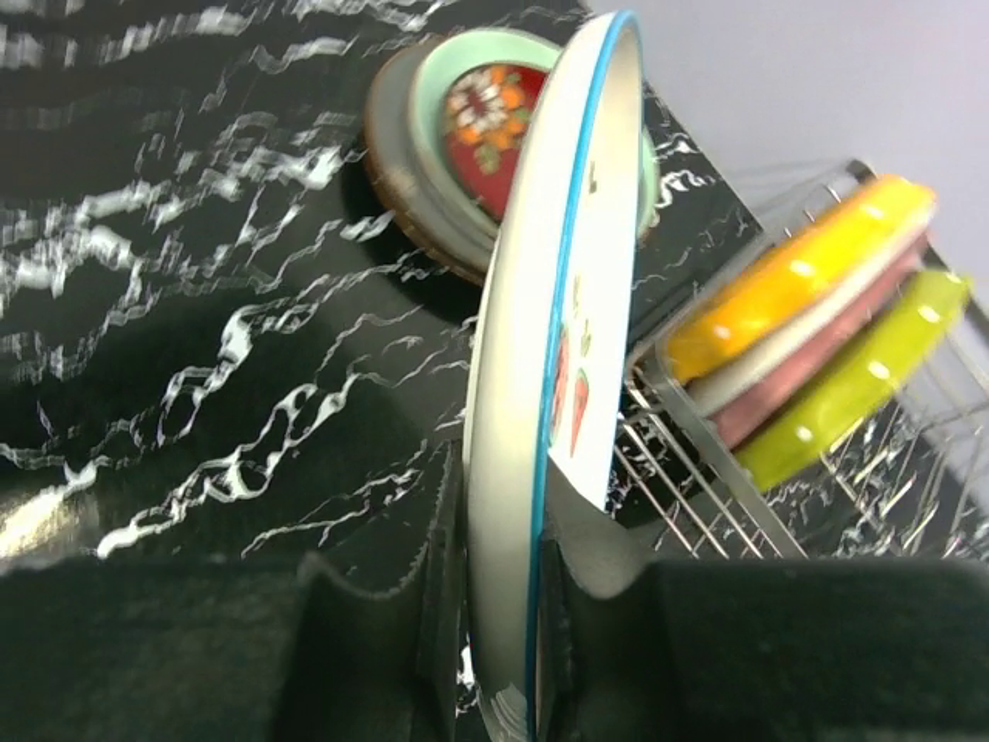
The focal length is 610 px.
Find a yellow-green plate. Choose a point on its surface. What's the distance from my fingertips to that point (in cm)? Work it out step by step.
Where the fingertips would meet: pixel (493, 456), depth ~ 14.9 cm
Yellow-green plate: pixel (881, 359), depth ~ 31.3 cm
Ahead = object depth - fingertip depth = 31.3 - 14.9 = 16.4 cm
Right of the fingertips ~ 20.0 cm
Down from the fingertips ~ -2.9 cm
Straight-line distance = sqrt(ahead**2 + right**2 + down**2) = sqrt(16.4**2 + 20.0**2 + (-2.9)**2) = 26.0 cm
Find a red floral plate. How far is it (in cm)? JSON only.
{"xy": [489, 104], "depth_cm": 43.0}
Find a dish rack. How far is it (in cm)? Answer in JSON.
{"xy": [901, 487], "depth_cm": 58.5}
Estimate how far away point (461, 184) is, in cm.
38.6
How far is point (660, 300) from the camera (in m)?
0.52
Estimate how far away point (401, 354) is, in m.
0.38
